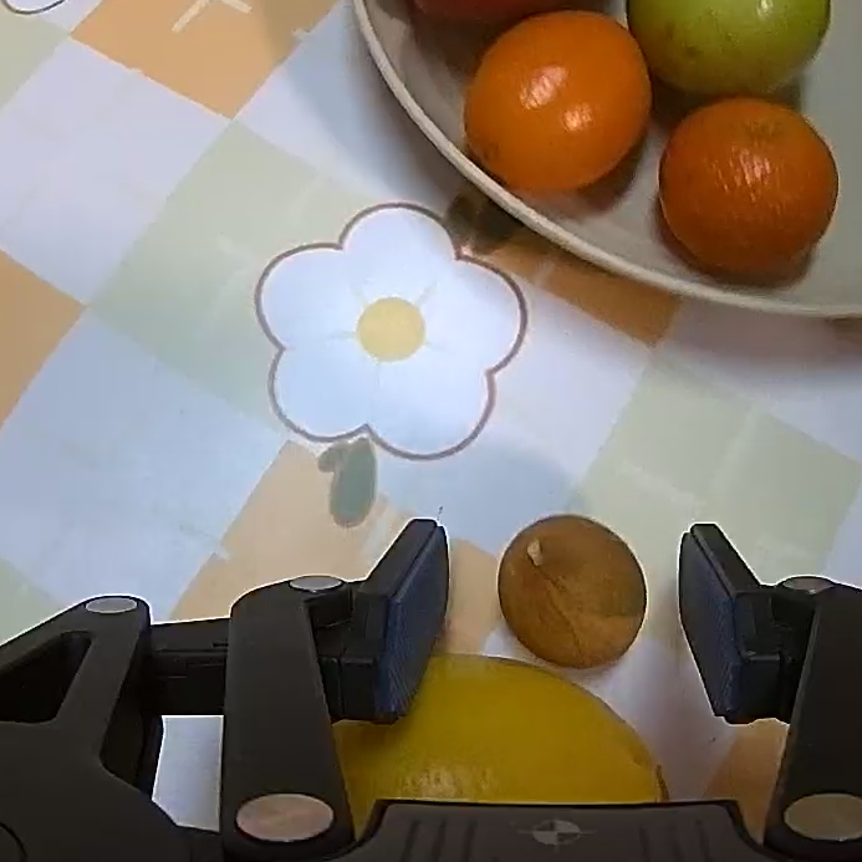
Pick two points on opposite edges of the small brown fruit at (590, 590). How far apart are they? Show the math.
Physical size ≈ 2.6 cm
Edges: (498, 590), (646, 590)
Size in the image = 646 - 498 = 148 px
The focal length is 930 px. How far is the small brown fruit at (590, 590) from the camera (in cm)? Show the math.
Depth = focal length · physical size / size in the image = 930 · 2.6 / 148 = 16.3 cm
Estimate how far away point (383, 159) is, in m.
0.21
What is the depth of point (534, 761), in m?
0.12
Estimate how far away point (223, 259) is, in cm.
19.4
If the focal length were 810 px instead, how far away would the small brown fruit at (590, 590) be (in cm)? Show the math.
Depth = focal length · physical size / size in the image = 810 · 2.6 / 148 = 14.2 cm
